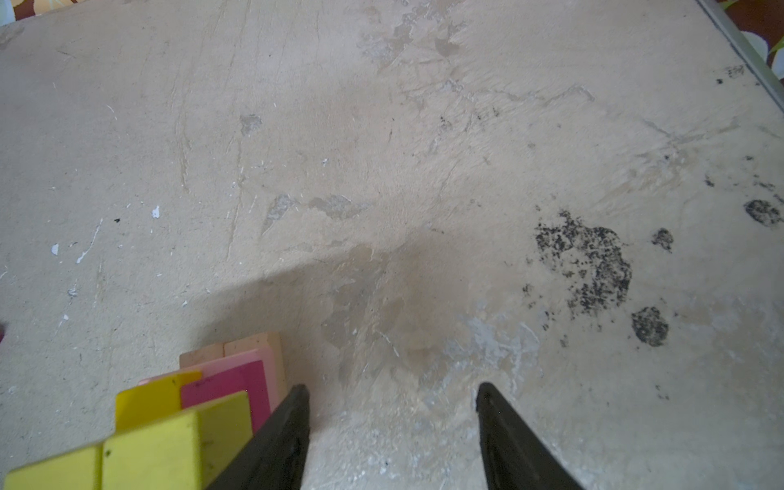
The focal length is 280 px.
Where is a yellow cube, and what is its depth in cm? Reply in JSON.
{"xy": [175, 453], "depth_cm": 8.1}
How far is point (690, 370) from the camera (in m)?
0.141
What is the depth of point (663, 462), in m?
0.132
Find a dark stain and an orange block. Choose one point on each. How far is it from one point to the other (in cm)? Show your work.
Dark stain: at (649, 327), depth ≈ 14.8 cm
Orange block: at (210, 353), depth ≈ 14.7 cm
Gap in the image plane ≈ 23.5 cm
Depth gap = 14.8 − 14.7 = 0.1 cm
Distance = √(gap in the image plane² + depth gap²) = √(23.5² + 0.1²) = 23.5 cm
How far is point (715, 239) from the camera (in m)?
0.157
